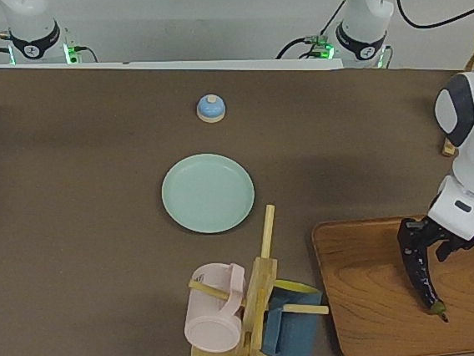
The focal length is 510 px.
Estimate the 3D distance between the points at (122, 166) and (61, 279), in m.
0.268
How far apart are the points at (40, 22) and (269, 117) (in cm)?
59.0
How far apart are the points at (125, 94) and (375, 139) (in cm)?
57.5
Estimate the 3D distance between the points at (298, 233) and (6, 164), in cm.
61.5
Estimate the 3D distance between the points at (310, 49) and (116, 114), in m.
0.609
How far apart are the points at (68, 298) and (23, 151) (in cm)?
35.6
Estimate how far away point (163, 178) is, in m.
1.055
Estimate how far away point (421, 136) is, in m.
1.135
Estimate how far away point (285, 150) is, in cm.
111.0
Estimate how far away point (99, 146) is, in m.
1.108
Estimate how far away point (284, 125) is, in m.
1.149
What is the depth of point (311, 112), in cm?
117.4
